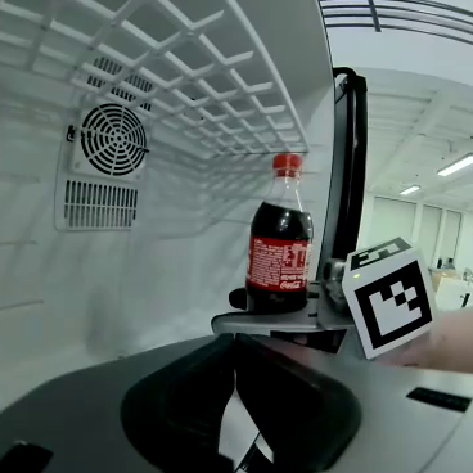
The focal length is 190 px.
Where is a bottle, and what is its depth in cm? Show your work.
Location: (282, 225)
Endpoints: (250, 231), (311, 236)
Apparent size = √((311 - 250)² + (236 - 231)²) = 61 px
Actual size ≈ 5.3 cm
Distance from the camera = focal length · actual size / apparent size = 190 · 5.3 / 61 = 16.5 cm
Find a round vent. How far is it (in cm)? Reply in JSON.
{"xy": [113, 135], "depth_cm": 17.8}
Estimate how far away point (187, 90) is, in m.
0.255
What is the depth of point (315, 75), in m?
0.213
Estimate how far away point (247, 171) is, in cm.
29.7
